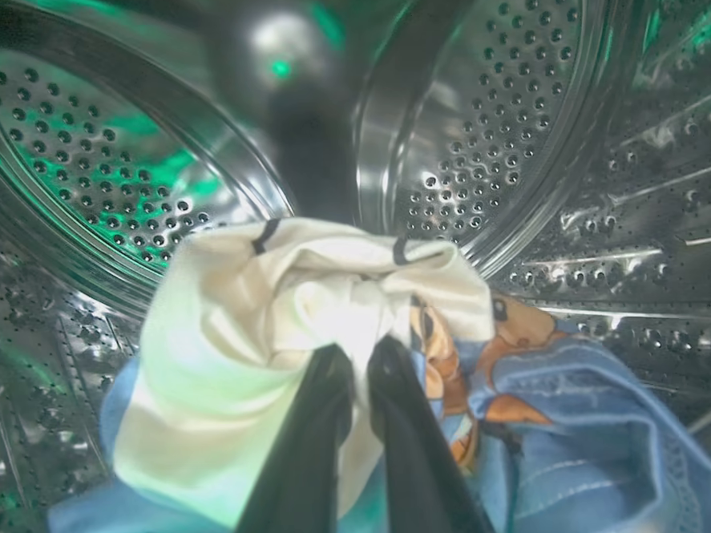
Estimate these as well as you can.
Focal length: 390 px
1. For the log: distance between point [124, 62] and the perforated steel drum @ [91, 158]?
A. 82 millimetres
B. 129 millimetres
A.
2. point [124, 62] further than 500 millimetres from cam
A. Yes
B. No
B.
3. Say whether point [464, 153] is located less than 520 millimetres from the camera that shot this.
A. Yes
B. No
A.
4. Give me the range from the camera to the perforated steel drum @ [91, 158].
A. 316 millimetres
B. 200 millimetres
A.
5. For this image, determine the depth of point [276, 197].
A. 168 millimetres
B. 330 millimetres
B.
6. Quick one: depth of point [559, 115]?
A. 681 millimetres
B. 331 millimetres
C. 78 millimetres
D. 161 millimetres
B.
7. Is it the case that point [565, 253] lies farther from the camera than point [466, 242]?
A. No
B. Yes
A.
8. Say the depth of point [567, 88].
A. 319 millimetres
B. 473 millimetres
A.
